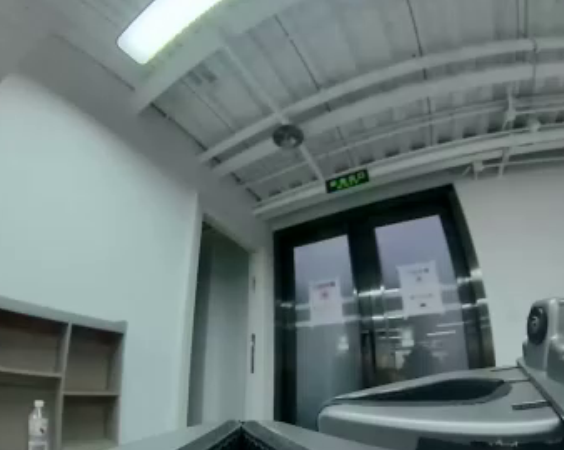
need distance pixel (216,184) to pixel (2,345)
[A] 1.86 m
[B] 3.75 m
A
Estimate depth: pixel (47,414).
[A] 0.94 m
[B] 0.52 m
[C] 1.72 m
B
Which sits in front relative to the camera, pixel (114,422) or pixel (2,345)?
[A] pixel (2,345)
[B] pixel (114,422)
A
